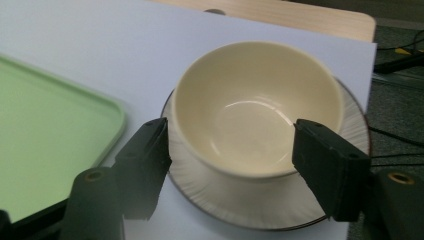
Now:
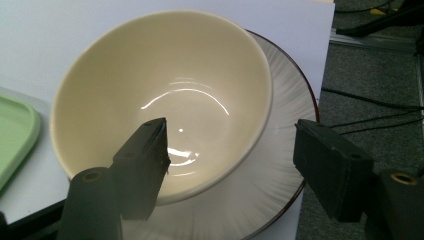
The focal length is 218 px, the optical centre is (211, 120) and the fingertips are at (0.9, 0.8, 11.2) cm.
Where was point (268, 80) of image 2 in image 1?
[339, 102]
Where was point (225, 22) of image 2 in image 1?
[301, 54]
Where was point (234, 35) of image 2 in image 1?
[307, 64]
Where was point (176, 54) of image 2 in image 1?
[253, 75]
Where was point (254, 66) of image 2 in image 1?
[322, 89]
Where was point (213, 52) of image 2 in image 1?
[285, 76]
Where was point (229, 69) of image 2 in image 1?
[296, 90]
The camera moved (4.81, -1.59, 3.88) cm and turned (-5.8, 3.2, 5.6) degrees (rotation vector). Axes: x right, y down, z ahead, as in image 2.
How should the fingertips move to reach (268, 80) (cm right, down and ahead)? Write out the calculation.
Match in image 1: (339, 102)
Lens distortion: small
Without the rotation = (339, 102) rotated by (5.8, -3.2, -5.6) degrees = (322, 69)
Disparity in x = 322 - 268 = 54 px
Pixels from centre = 322 - 211 = 111 px
Depth = (focal length * move right - pixels from centre * move ahead) / disparity = (218 * 4.81 - 111 * 3.88) / 54 = (1048.58 - 430.68) / 54 = 617.9 / 54 = 11.4 cm
Right of the camera = (x - centre x) * depth / focal length = (268 - 211) * 11.4 / 218 = 3.0 cm
Down from the camera = (y - centre y) * depth / focal length = (80 - 120) * 11.4 / 218 = -2.1 cm
Offset = (right, down, depth) - fingertips = (3.0, -2.1, 11.4) - (0.9, 0.8, 11.2) = (2.1, -2.9, 0.2) cm
Is that point where the fingertips would close? no
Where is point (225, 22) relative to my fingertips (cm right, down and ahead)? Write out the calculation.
Match in image 1: (301, 54)
Lens distortion: small
Without the rotation = (301, 54) rotated by (5.8, -3.2, -5.6) degrees = (282, 23)
Disparity in x = 282 - 225 = 57 px
Pixels from centre = 282 - 211 = 71 px
Depth = (focal length * move right - pixels from centre * move ahead) / disparity = (218 * 4.81 - 71 * 3.88) / 57 = (1048.58 - 275.48) / 57 = 773.1 / 57 = 13.6 cm
Right of the camera = (x - centre x) * depth / focal length = (225 - 211) * 13.6 / 218 = 0.9 cm
Down from the camera = (y - centre y) * depth / focal length = (22 - 120) * 13.6 / 218 = -6.1 cm
Offset = (right, down, depth) - fingertips = (0.9, -6.1, 13.6) - (0.9, 0.8, 11.2) = (0.0, -6.9, 2.4) cm
Is that point where the fingertips would close? no
